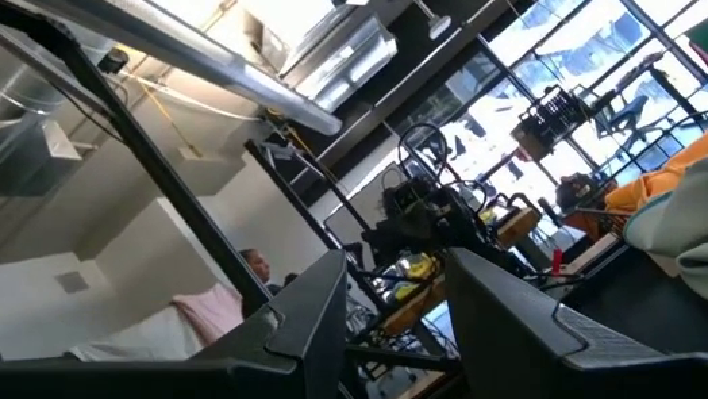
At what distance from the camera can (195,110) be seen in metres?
3.723

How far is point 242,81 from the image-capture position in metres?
2.595

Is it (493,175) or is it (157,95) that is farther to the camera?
(493,175)

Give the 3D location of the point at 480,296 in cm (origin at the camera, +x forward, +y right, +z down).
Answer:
(8.5, 2.5, 1.9)

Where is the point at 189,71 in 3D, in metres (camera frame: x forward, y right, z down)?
(2.192, -0.812, -0.635)

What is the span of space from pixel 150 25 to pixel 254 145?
0.702 meters

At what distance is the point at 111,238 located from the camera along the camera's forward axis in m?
4.039

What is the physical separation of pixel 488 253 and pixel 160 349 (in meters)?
2.855

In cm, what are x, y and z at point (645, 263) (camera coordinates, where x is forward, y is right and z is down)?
(65.2, 44.2, 9.7)

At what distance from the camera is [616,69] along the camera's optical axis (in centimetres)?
383.2

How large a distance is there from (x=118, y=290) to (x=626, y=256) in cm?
421.6

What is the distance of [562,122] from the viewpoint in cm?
388.1

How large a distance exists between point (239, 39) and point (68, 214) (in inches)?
79.72

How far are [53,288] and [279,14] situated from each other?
2.953 m

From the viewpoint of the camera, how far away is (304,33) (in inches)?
128.51

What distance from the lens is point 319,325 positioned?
68mm

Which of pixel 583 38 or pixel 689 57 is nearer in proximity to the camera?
pixel 689 57

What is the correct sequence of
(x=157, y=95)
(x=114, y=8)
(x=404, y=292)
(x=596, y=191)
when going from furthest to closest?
(x=157, y=95), (x=596, y=191), (x=404, y=292), (x=114, y=8)

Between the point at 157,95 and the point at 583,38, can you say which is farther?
the point at 583,38

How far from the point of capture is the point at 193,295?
3.436 m

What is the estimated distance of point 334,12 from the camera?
3.580 metres

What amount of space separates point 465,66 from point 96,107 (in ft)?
13.336

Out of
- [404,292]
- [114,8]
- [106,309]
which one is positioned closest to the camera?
[114,8]
